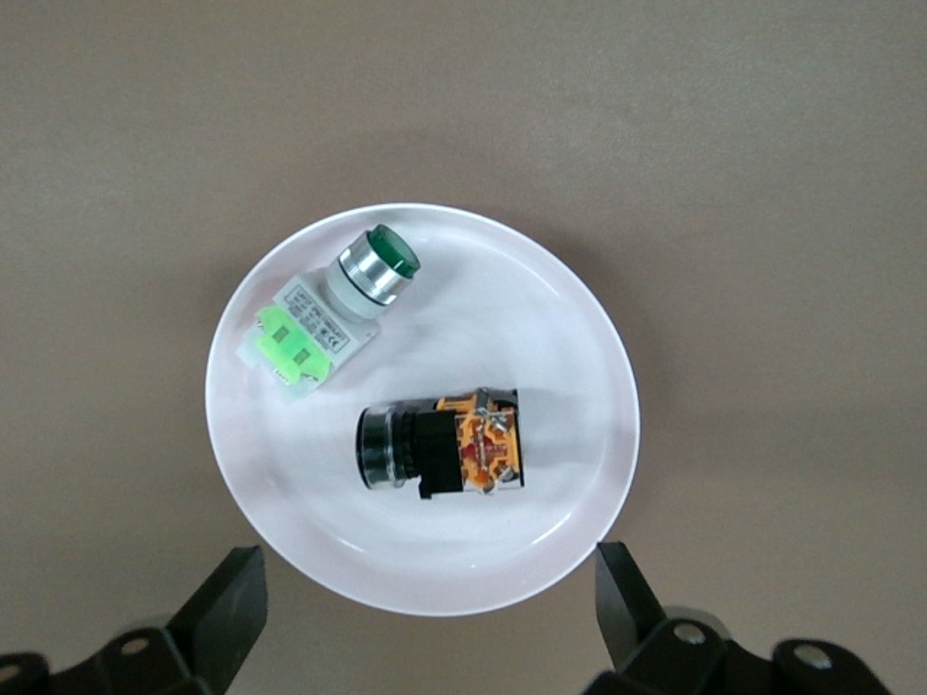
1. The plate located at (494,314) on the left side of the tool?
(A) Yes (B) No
B
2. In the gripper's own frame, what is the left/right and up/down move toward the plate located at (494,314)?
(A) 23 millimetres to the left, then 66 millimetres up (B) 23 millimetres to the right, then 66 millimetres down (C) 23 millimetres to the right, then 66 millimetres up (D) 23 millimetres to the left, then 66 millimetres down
C
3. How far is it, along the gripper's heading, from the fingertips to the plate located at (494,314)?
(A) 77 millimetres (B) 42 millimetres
A
